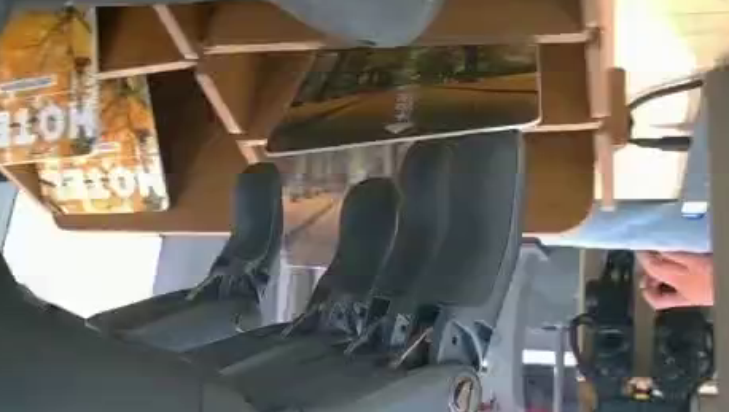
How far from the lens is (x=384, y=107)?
0.15 metres

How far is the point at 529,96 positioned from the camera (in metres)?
0.14

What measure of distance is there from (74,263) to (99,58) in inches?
136.47

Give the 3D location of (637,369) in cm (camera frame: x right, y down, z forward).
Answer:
(78.3, 47.0, 189.6)

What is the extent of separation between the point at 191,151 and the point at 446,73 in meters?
0.12

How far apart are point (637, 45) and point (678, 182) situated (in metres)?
0.18

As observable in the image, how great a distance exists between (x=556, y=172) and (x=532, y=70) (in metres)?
0.06

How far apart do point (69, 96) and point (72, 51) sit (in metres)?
0.01

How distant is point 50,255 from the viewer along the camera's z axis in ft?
10.82

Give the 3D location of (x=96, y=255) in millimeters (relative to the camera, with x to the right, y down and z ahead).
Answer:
(-1311, 246, 3494)

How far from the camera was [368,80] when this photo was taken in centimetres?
15.6

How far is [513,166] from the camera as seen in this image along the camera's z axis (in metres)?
0.13

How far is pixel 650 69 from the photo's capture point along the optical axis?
0.35 m

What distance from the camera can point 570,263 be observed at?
3.48 meters

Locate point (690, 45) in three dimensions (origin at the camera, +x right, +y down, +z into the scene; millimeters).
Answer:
(160, -79, 327)

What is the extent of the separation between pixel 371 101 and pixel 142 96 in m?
0.11

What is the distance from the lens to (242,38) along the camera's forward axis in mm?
175

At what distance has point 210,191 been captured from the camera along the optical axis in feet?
0.77
